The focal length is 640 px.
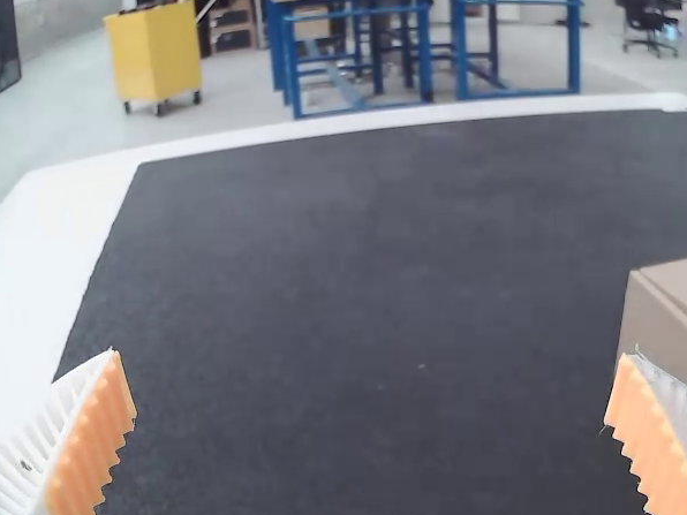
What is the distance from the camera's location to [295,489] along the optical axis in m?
0.346

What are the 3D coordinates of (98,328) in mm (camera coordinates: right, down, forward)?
(-217, 62, 518)

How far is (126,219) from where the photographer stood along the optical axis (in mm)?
740

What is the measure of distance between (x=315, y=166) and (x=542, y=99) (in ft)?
1.691

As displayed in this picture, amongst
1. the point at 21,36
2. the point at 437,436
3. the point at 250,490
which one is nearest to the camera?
the point at 250,490

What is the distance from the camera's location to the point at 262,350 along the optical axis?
0.474 metres

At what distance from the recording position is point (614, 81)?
12.669ft

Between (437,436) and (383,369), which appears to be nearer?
(437,436)

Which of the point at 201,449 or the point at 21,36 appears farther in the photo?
the point at 21,36

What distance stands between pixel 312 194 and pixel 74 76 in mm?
6755

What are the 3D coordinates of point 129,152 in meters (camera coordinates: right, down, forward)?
(-0.365, -0.178, 1.011)

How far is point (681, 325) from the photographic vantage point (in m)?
0.305

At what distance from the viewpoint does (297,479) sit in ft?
1.156

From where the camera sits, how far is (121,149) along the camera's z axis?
11.154 ft

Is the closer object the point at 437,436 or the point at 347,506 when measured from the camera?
the point at 347,506

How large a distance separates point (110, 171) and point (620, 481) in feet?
2.800

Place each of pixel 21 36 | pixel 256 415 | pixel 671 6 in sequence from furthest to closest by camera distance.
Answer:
1. pixel 21 36
2. pixel 671 6
3. pixel 256 415

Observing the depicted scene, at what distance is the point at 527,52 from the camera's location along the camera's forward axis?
4.645m

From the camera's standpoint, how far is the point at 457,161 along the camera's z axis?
2.673ft

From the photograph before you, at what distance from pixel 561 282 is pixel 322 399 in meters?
0.241

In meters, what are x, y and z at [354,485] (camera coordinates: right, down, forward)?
(0.005, 0.131, 0.345)

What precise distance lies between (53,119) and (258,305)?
474.1 cm

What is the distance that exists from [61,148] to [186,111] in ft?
2.916
